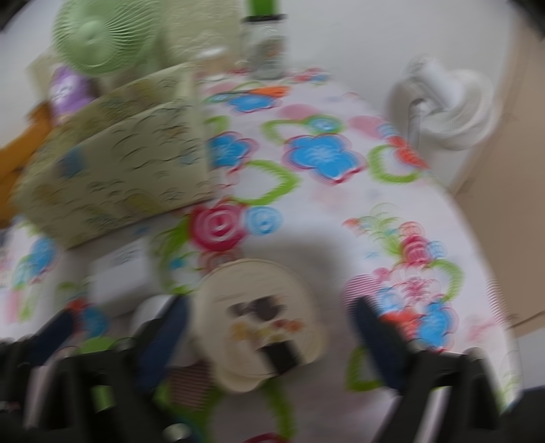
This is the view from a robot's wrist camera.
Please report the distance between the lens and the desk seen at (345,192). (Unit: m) It's about 0.193 m away.
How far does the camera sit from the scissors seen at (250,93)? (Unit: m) Around 0.339 m.
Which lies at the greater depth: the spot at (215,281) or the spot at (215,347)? Looks like the spot at (215,281).
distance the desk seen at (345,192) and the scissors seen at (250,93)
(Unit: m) Straight line: 0.264 m.
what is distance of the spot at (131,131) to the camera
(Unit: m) Close to 0.115 m.
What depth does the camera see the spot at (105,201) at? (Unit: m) Roughly 0.146 m from the viewpoint.
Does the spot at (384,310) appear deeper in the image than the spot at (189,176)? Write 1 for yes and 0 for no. 0
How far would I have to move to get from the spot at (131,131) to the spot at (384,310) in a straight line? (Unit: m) 0.205 m
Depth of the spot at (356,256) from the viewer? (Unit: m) Roughly 0.156 m from the viewpoint.
